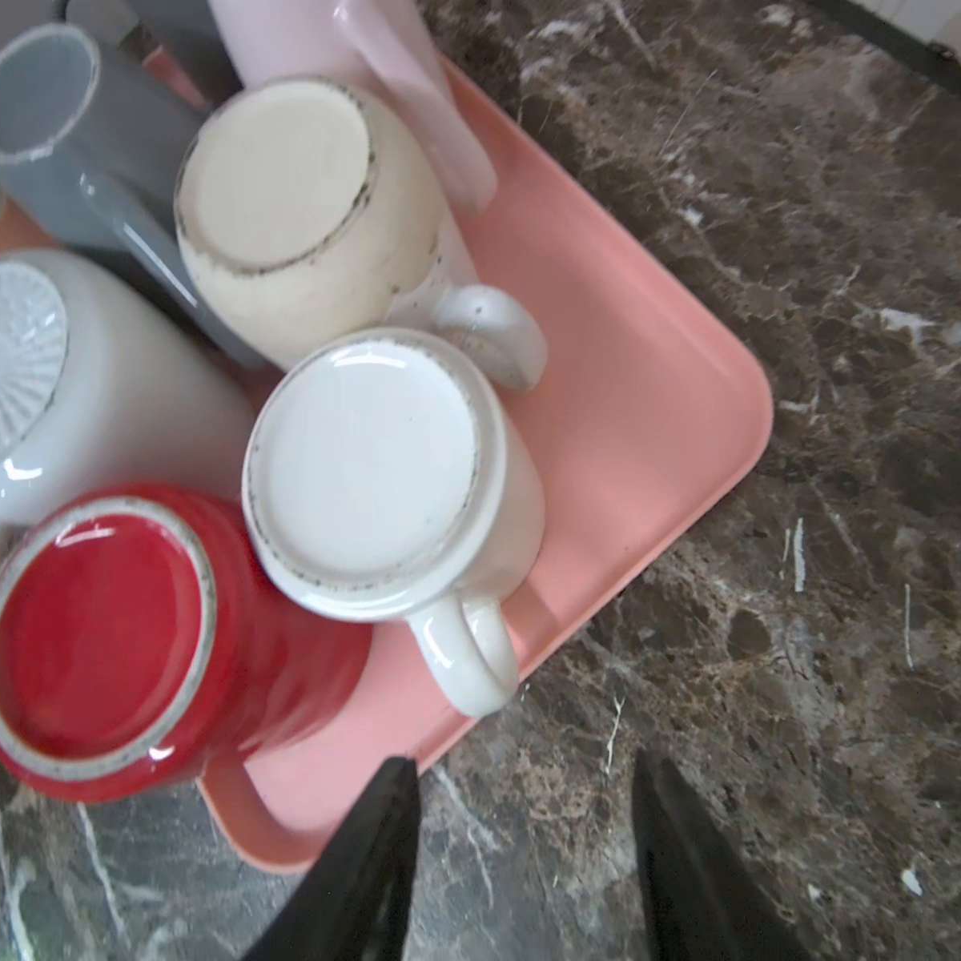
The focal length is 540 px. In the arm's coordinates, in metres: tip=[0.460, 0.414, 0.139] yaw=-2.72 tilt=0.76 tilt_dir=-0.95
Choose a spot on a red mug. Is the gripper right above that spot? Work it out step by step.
Red mug: pixel (154, 669)
Where the gripper would land: (574, 703)
Error right in the picture ≈ -0.106 m
Error up in the picture ≈ 0.016 m
Picture right, in the arm's axes = (cos(yaw), sin(yaw)) = (cos(-2.72), sin(-2.72)) = (-0.912, -0.409)
Picture up, in the arm's axes = (-sin(yaw), cos(yaw)) = (0.409, -0.912)
Move = error right × picture right + error up × picture up = -0.106 × (-0.912, -0.409) + 0.016 × (0.409, -0.912) = (0.103, 0.029) m
Goal = tip + move = (0.460, 0.414) + (0.103, 0.029) = (0.563, 0.443) m
Distance to move = √(0.103² + 0.029²) = 0.107 m
Lined up (within 0.02 m)? 0.107 ≥ 0.02, so no
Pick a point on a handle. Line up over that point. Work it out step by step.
Handle: pixel (464, 638)
Where the gripper would land: (574, 703)
Error right in the picture ≈ -0.025 m
Error up in the picture ≈ 0.023 m
Picture right, in the arm's axes = (cos(yaw), sin(yaw)) = (cos(-2.72), sin(-2.72)) = (-0.912, -0.409)
Picture up, in the arm's axes = (-sin(yaw), cos(yaw)) = (0.409, -0.912)
Move = error right × picture right + error up × picture up = -0.025 × (-0.912, -0.409) + 0.023 × (0.409, -0.912) = (0.032, -0.011) m
Goal = tip + move = (0.460, 0.414) + (0.032, -0.011) = (0.492, 0.403) m
Distance to move = √(0.032² + (-0.011)²) = 0.034 m
Lined up before the move (within 0.02 m)? 0.034 ≥ 0.02, so no
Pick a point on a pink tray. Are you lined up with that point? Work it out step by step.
Pink tray: pixel (646, 418)
Where the gripper would land: (574, 703)
Error right in the picture ≈ 0.033 m
Error up in the picture ≈ 0.105 m
Picture right, in the arm's axes = (cos(yaw), sin(yaw)) = (cos(-2.72), sin(-2.72)) = (-0.912, -0.409)
Picture up, in the arm's axes = (-sin(yaw), cos(yaw)) = (0.409, -0.912)
Move = error right × picture right + error up × picture up = 0.033 × (-0.912, -0.409) + 0.105 × (0.409, -0.912) = (0.013, -0.109) m
Goal = tip + move = (0.460, 0.414) + (0.013, -0.109) = (0.473, 0.305) m
Distance to move = √(0.013² + (-0.109)²) = 0.110 m
Lined up (within 0.02 m)? 0.110 ≥ 0.02, so no
